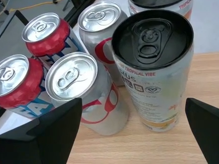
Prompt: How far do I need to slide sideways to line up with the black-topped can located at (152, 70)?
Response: 1.0 centimetres right

